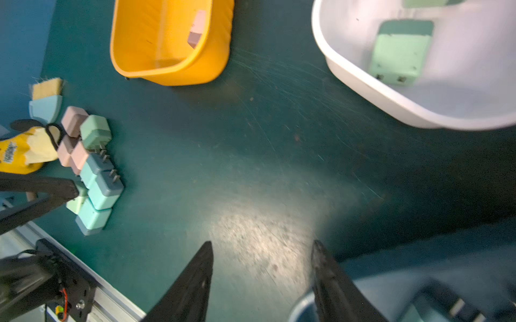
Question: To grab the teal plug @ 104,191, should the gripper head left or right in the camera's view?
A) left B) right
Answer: A)

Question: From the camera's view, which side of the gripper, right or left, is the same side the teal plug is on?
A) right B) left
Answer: B)

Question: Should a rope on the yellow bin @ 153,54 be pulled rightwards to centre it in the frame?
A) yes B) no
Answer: A)

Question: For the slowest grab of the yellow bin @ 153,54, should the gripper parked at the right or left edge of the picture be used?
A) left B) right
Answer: B)

